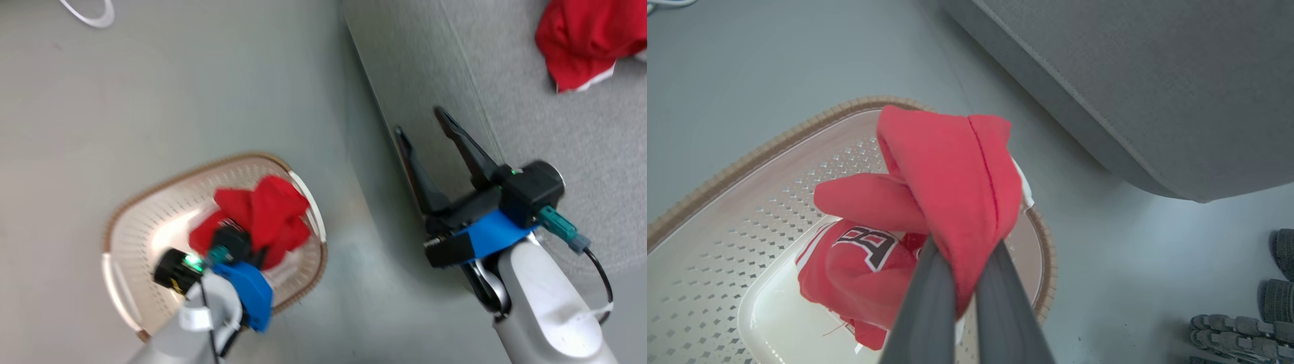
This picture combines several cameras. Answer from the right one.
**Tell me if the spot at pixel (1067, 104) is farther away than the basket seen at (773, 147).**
Yes.

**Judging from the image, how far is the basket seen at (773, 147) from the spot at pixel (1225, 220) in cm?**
72.5 cm.

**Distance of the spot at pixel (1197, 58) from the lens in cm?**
19.8 cm.

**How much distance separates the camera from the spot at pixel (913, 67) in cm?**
42.1 cm.

